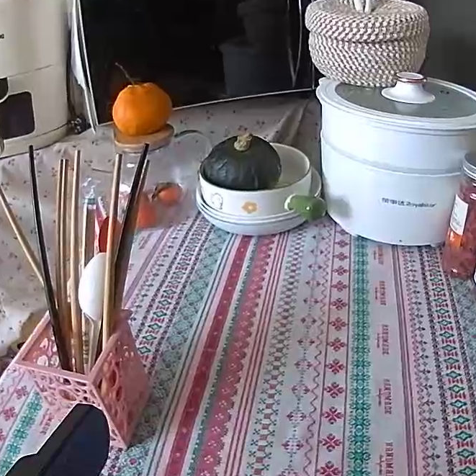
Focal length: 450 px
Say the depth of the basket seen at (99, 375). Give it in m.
0.290

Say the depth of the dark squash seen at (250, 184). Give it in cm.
54.3

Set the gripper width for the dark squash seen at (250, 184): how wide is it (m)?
0.099

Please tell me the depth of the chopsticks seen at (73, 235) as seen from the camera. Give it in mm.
317

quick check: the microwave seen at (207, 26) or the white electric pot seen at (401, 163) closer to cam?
white electric pot

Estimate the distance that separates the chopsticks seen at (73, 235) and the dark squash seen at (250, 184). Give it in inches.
10.5

